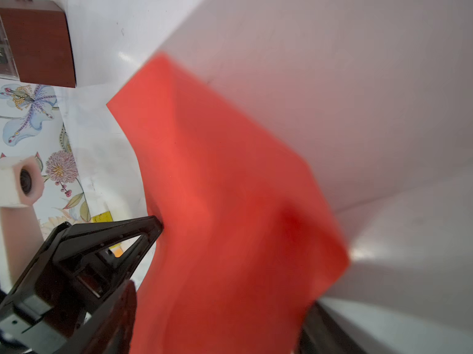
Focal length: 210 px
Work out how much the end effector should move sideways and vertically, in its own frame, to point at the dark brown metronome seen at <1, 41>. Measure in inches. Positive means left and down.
[9.9, -4.3]
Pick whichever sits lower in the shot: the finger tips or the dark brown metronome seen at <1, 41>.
the finger tips
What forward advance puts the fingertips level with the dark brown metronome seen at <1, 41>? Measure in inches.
9.3
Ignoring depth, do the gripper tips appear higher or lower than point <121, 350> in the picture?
higher
